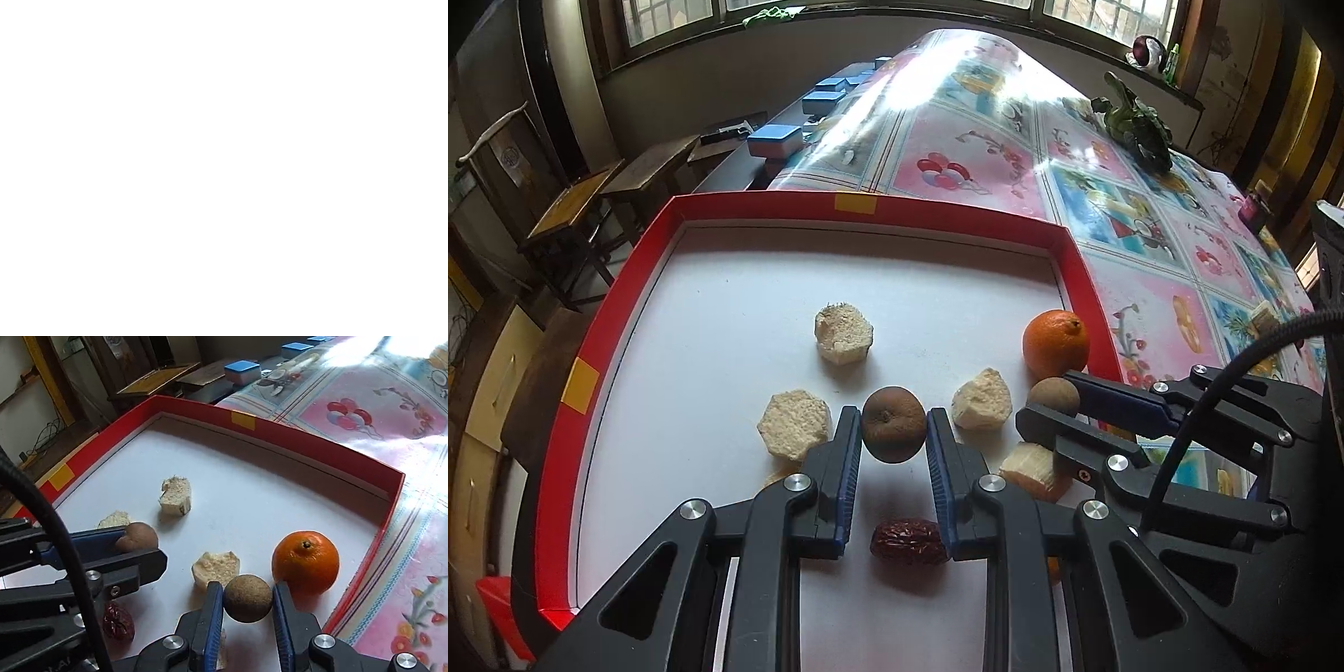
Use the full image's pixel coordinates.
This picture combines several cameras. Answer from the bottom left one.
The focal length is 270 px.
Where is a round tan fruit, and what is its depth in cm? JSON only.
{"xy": [247, 599], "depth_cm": 11.2}
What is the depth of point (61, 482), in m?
0.224
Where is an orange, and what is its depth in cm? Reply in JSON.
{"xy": [305, 561], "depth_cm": 12.0}
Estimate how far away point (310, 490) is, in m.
0.184
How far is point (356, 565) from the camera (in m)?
0.146
